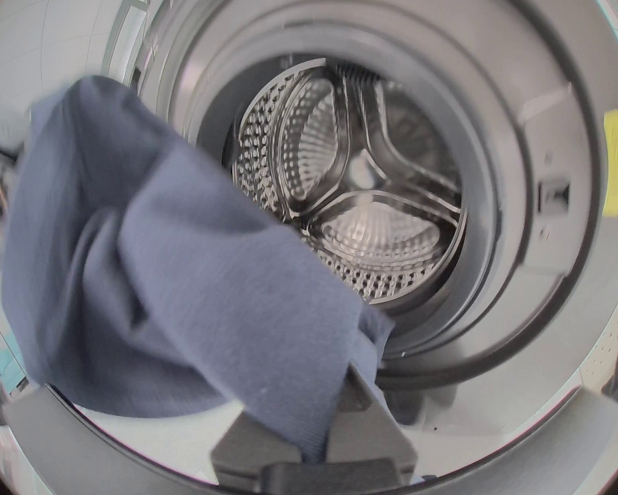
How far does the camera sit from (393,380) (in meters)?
0.210

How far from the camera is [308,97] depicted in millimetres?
356

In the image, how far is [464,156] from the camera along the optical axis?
7.6cm

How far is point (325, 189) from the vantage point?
45.1 centimetres

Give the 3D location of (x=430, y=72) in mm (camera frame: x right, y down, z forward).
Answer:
(60, -84, 62)

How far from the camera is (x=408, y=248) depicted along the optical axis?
1.383ft

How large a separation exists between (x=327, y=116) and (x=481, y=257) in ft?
1.306

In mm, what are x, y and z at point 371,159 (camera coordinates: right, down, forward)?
(126, -173, 349)

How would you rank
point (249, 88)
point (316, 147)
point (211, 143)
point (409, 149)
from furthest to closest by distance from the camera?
point (316, 147) → point (409, 149) → point (211, 143) → point (249, 88)

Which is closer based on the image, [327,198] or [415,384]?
[415,384]

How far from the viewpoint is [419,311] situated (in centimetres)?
17.2

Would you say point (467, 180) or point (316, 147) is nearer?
point (467, 180)

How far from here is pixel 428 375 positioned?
175 millimetres

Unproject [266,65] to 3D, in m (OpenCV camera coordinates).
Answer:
(-0.030, -0.129, 0.100)

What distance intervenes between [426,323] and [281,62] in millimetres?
231

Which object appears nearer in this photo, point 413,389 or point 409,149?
point 413,389

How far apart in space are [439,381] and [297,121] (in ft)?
1.755

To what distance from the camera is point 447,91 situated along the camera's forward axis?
63mm

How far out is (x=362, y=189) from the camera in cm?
39.8

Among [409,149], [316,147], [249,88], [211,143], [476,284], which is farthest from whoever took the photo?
[316,147]

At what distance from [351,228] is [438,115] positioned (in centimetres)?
40.9

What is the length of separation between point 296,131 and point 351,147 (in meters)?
0.154

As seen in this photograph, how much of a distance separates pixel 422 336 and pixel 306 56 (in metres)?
0.234
